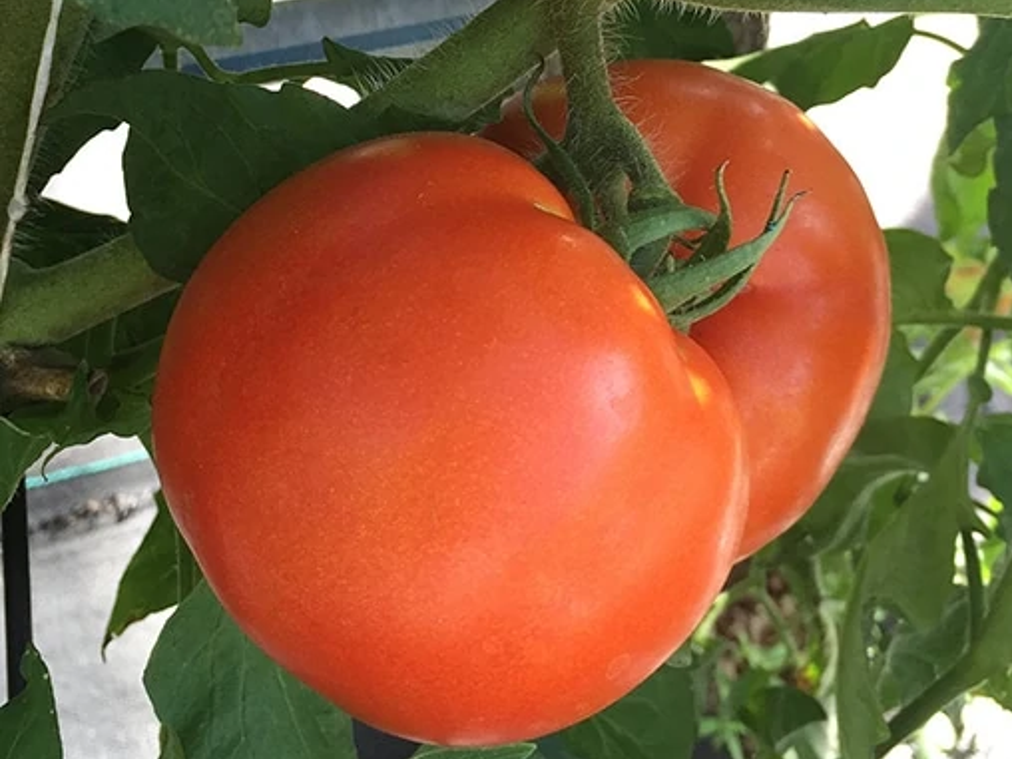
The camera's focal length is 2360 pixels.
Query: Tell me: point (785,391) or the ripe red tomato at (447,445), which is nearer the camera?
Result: the ripe red tomato at (447,445)
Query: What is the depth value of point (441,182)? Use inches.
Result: 12.8 inches
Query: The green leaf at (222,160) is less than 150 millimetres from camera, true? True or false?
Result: false
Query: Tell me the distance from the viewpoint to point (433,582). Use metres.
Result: 0.309 metres
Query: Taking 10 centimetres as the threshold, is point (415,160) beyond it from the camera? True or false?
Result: true
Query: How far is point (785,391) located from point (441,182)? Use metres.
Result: 0.070 metres
